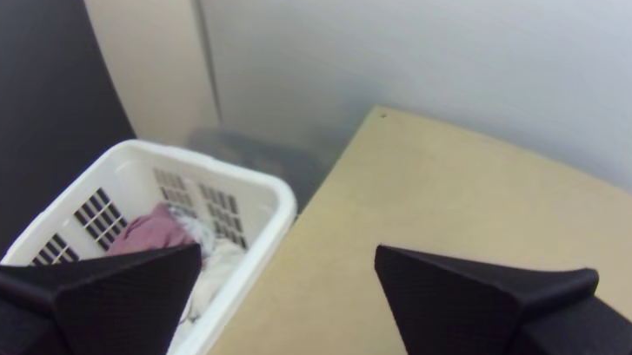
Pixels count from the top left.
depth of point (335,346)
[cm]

22.9cm.

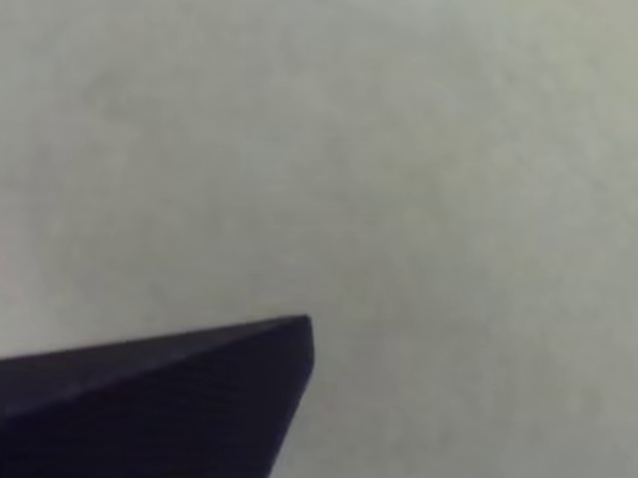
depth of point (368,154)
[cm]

19.3cm.

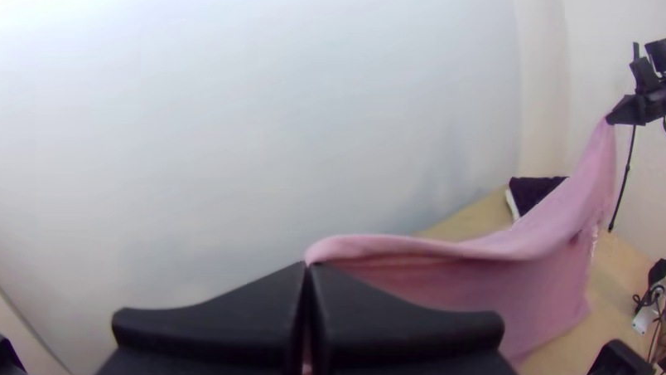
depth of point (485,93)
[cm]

83.8cm.

